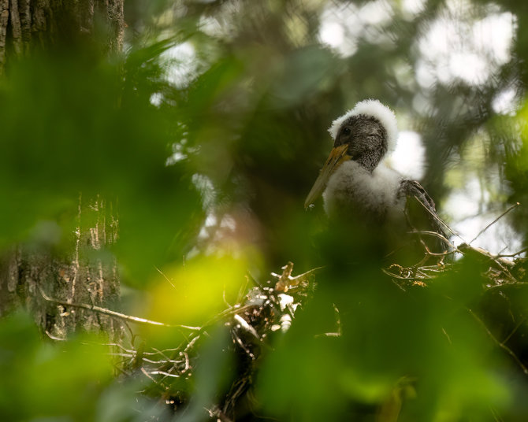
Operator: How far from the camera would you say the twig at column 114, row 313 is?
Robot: 6 ft
